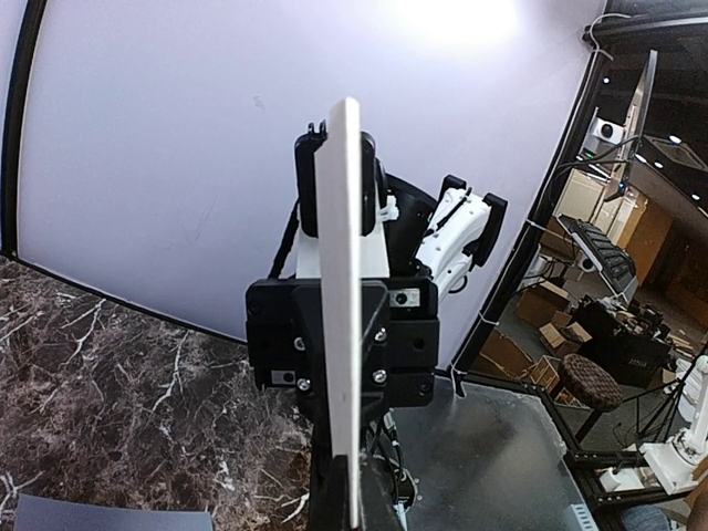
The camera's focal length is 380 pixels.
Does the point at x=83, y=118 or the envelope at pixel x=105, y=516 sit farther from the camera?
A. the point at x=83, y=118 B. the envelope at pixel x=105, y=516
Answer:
A.
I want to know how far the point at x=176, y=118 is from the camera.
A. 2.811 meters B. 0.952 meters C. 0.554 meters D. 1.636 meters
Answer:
C.
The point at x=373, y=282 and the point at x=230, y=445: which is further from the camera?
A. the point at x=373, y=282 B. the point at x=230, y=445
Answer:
B.
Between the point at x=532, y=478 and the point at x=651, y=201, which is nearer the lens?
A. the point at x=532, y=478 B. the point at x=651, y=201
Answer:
A.
